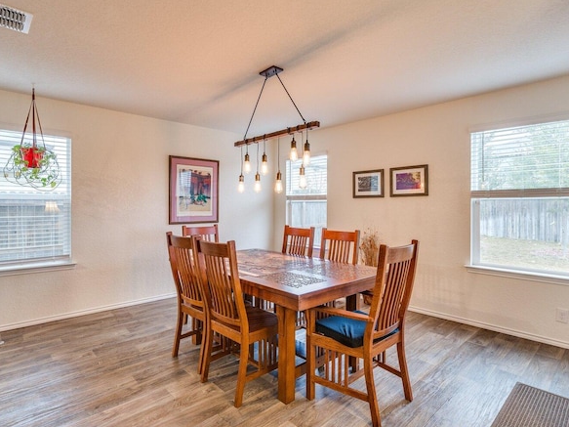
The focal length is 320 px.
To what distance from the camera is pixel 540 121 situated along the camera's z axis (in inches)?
118

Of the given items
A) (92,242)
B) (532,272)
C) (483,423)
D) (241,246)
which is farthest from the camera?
(241,246)

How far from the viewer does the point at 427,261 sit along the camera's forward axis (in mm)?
3801

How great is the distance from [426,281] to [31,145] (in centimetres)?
466

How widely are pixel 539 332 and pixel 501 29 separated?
2694 millimetres

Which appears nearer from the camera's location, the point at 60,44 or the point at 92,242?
the point at 60,44

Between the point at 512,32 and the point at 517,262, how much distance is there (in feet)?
7.04

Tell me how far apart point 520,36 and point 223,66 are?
2.18 meters

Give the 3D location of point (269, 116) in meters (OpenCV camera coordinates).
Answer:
(-0.19, -1.27, 4.15)

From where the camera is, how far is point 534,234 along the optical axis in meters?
3.10

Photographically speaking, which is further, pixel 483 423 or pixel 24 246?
pixel 24 246

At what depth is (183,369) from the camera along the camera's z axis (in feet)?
8.19

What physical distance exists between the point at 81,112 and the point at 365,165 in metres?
3.57

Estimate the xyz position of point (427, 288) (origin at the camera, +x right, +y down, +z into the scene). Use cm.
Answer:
(170, 89, 383)

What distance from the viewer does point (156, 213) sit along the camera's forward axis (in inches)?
168

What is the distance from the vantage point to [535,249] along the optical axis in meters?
3.09

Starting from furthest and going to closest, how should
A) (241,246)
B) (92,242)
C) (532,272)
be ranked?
(241,246) > (92,242) > (532,272)

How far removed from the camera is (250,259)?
3.12 m

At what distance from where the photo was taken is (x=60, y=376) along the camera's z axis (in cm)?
239

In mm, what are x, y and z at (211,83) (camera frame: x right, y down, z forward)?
(-696, -1234, 2996)

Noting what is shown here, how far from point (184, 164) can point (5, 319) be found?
2606 mm

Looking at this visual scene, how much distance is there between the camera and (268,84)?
3029 mm

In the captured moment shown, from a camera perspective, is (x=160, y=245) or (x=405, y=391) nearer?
(x=405, y=391)
